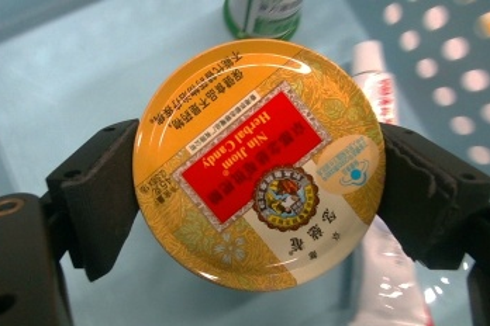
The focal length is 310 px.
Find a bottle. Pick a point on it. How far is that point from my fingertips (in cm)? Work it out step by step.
Where the fingertips would meet: pixel (247, 155), depth ≈ 10.8 cm
Bottle: pixel (262, 17), depth ≈ 13.4 cm
Forward = object depth - fingertip depth = 13.4 - 10.8 = 2.6 cm
Right of the fingertips ≈ 0.8 cm
Down from the fingertips ≈ -6.2 cm
Distance = √(forward² + right² + down²) = √(2.6² + 0.8² + (-6.2)²) = 6.8 cm
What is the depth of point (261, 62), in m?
0.079
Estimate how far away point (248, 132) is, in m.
0.078
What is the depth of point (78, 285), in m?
0.137
